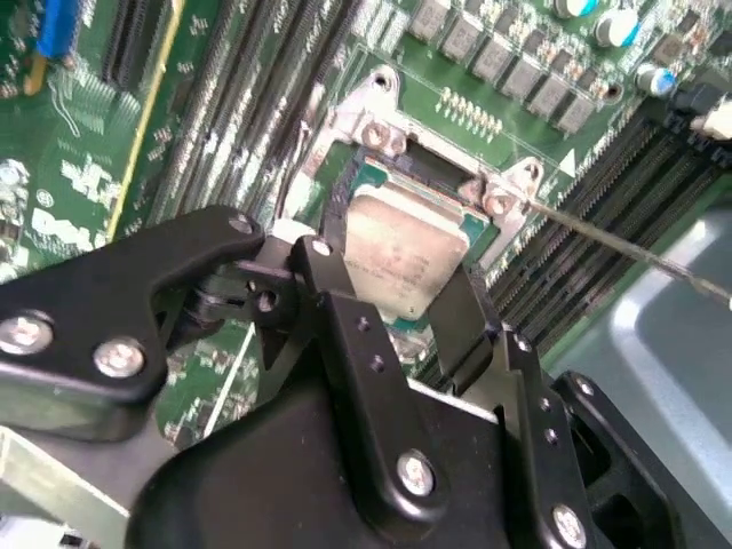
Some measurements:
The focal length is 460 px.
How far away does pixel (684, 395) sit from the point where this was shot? 14.1 centimeters
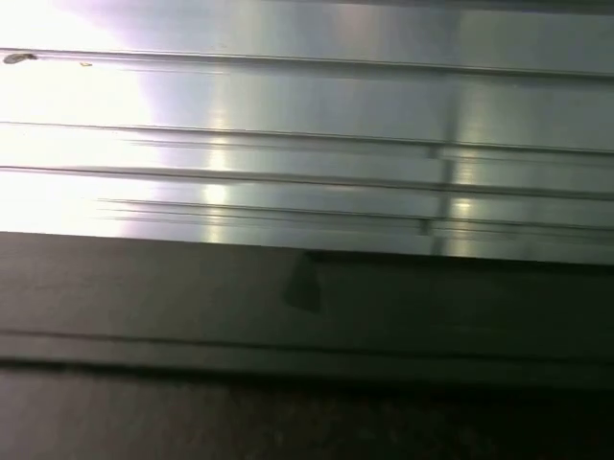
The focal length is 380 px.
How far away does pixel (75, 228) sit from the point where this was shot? 23.6 centimeters
